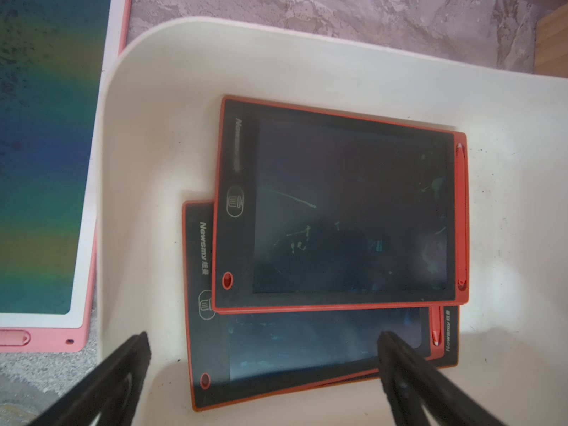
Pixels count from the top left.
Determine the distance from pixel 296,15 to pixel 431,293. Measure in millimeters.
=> 253 mm
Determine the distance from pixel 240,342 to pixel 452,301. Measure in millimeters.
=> 188 mm
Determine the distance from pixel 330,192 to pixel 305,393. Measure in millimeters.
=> 154 mm
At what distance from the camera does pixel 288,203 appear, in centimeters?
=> 18.5 cm
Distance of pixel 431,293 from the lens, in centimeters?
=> 22.2 cm
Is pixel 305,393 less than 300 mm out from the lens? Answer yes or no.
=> yes
